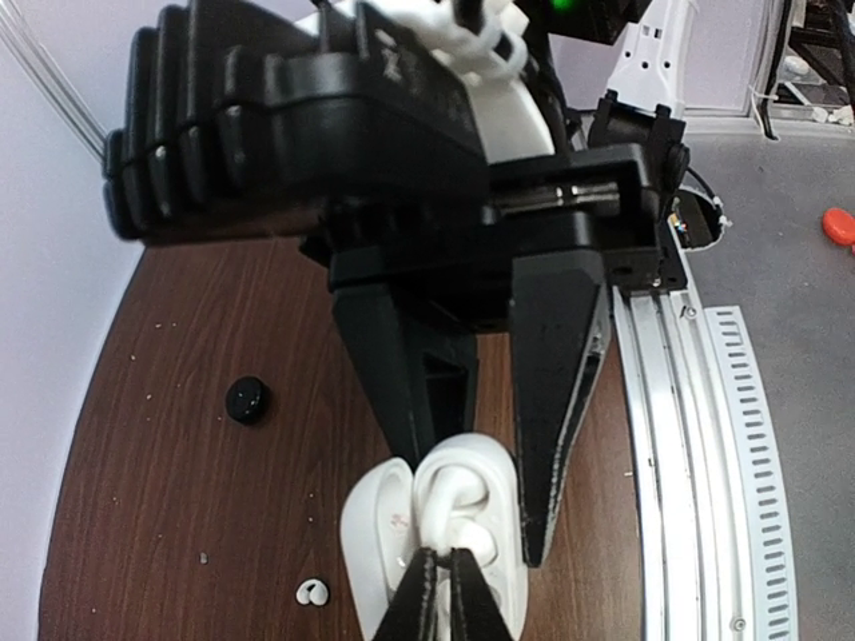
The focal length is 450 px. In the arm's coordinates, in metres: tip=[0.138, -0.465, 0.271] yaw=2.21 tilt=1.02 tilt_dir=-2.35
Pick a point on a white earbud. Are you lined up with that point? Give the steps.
White earbud: at (313, 593)
Spot straight below the gripper: (522, 585)
Error right in the image ≈ -0.170 m
Error up in the image ≈ -0.011 m
Image right, in the arm's axes = (cos(yaw), sin(yaw)) = (cos(2.21), sin(2.21)) = (-0.597, 0.803)
Image up, in the arm's axes = (-sin(yaw), cos(yaw)) = (-0.803, -0.597)
Move = error right * image right + error up * image up = -0.170 * (-0.597, 0.803) + (-0.011) * (-0.803, -0.597) = (0.110, -0.130) m
Target = tip + move = (0.138, -0.465) + (0.110, -0.130) = (0.248, -0.595) m
Distance to move = sqrt(0.110^2 + (-0.130)^2) = 0.170 m
Lined up (within 0.02 m)? 0.170 >= 0.02, so no
